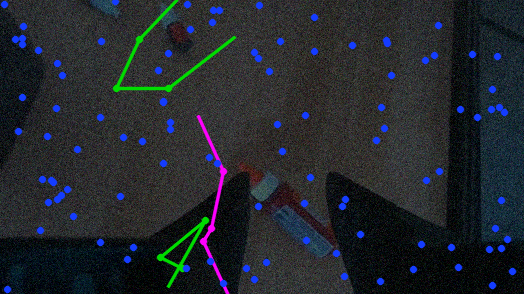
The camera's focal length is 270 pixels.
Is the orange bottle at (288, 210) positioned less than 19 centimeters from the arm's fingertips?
Yes
